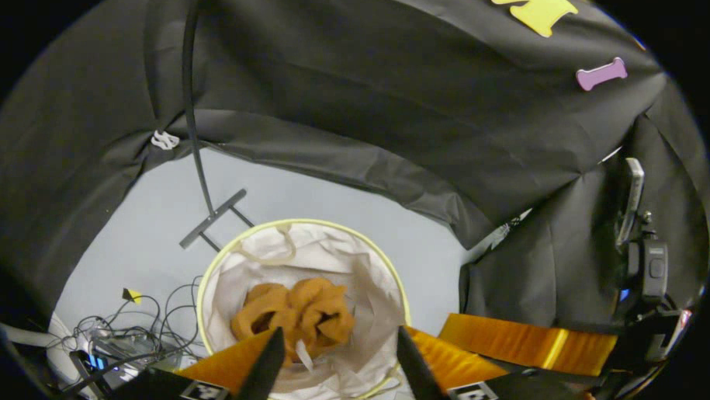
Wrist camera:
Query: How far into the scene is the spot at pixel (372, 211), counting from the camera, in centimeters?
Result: The spot at pixel (372, 211) has a depth from the camera of 103.8 cm.
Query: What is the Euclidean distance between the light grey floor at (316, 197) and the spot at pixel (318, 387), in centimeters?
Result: The real-world distance between the light grey floor at (316, 197) and the spot at pixel (318, 387) is approximately 81.1 cm.
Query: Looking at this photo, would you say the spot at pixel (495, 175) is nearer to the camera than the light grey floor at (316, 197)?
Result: yes
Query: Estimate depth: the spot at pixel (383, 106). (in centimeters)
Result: The distance between the lens and the spot at pixel (383, 106) is 71.0 cm.
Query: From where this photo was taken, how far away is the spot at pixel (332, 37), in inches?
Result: The range from the camera to the spot at pixel (332, 37) is 20.1 in.
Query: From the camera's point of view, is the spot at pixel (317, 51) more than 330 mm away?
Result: yes
